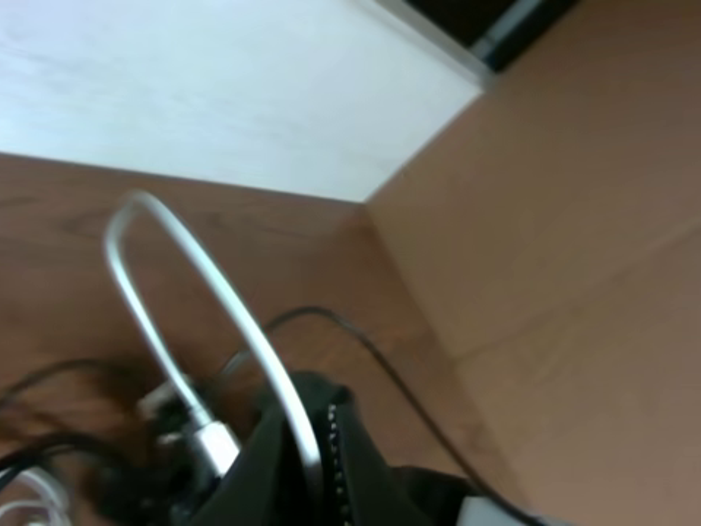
Please report the distance between the lens and the spot at <538, 228>. Answer: Looks like 98.8 cm.
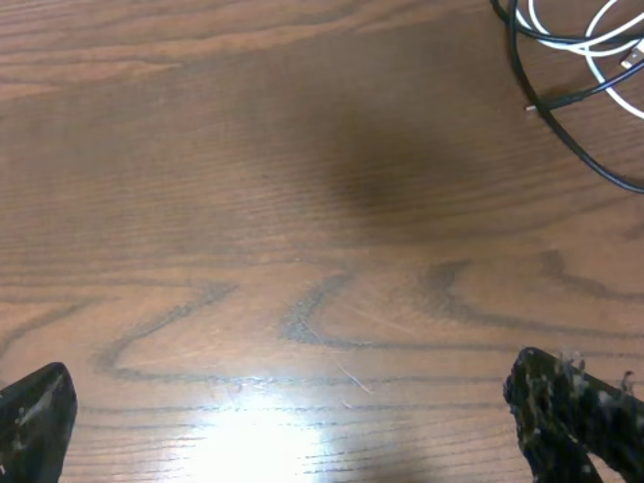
Please report the distance between the lens and the spot at <145, 154>. Answer: Looks like 32.2 cm.
